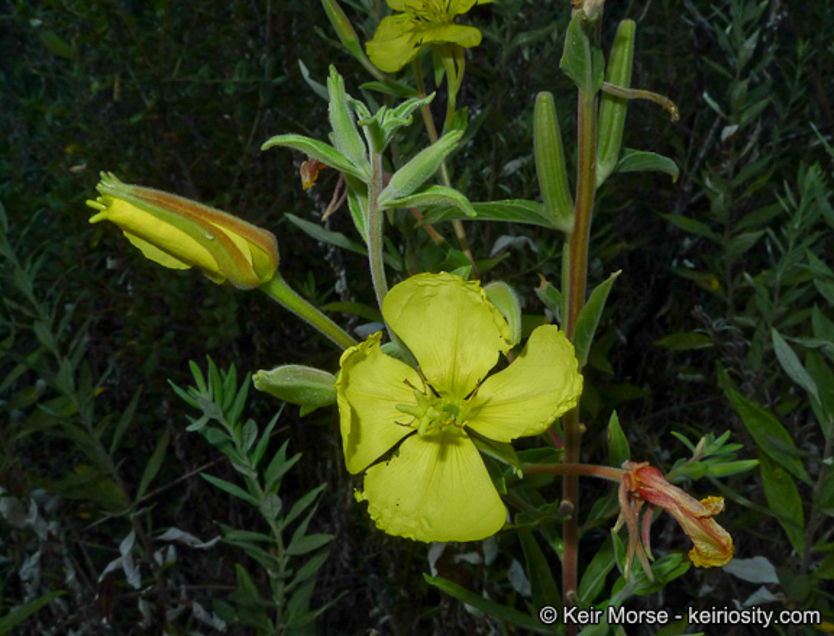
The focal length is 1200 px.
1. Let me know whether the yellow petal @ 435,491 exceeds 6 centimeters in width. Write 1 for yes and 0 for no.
0
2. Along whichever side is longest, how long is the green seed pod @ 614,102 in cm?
~4.8 centimeters.
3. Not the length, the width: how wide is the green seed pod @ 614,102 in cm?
~0.8 centimeters.
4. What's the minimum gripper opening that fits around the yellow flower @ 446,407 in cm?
~6.8 centimeters.
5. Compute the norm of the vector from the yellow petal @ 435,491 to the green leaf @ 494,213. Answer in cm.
~8.2 centimeters.
